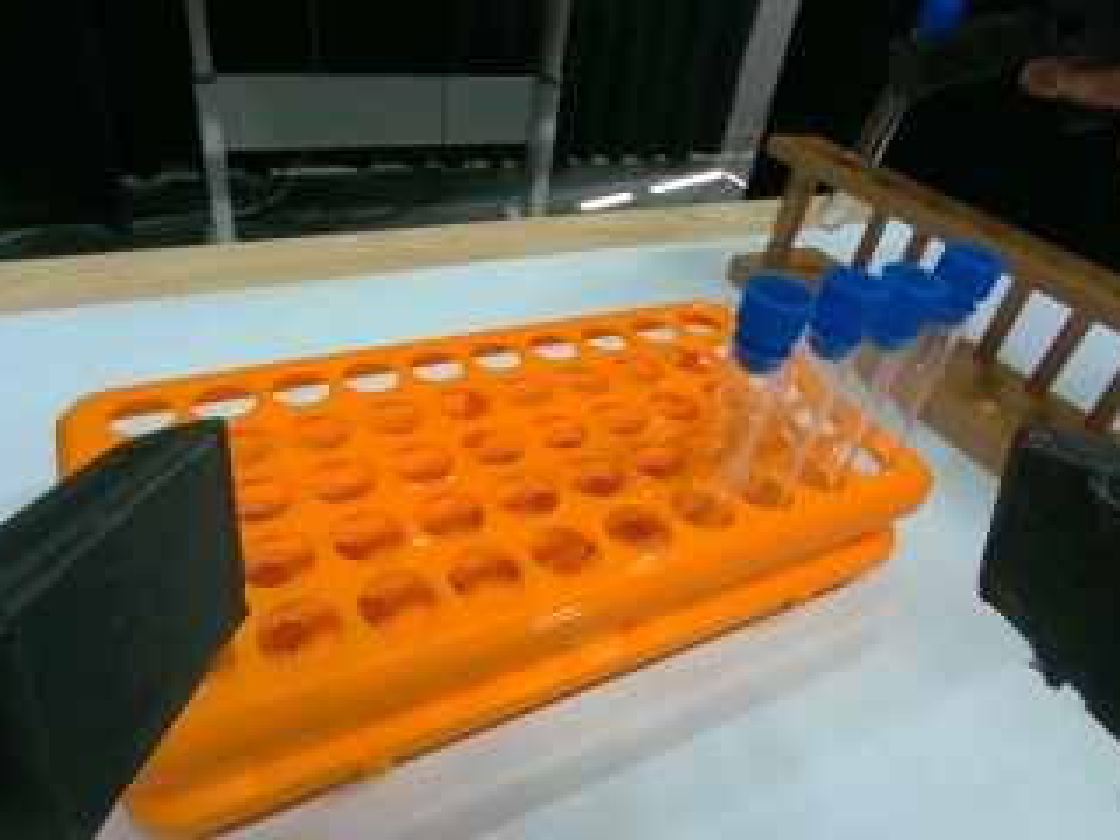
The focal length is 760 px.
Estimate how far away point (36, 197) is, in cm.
155.6
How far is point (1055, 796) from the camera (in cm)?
21.1
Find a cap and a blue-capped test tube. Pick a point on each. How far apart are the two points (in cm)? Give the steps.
Cap: at (778, 302), depth ~ 17.7 cm
Blue-capped test tube: at (852, 295), depth ~ 17.9 cm
Offset in the image plane ~ 1.8 cm
Depth offset = 17.9 - 17.7 = 0.2 cm
Straight-line distance = sqrt(offset in the image plane**2 + depth offset**2) = sqrt(1.8**2 + 0.2**2) = 1.8 cm
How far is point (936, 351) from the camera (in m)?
0.214
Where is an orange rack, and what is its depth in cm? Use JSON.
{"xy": [481, 568], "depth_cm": 19.4}
